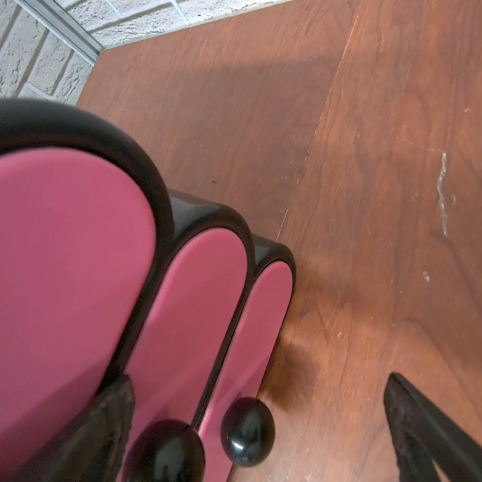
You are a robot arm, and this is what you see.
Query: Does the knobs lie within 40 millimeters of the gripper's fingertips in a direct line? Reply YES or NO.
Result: NO.
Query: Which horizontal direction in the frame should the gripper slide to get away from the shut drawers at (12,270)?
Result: Right.
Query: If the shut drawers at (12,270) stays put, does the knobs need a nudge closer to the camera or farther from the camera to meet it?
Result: Closer.
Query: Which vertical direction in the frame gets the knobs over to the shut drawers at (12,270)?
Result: Up.
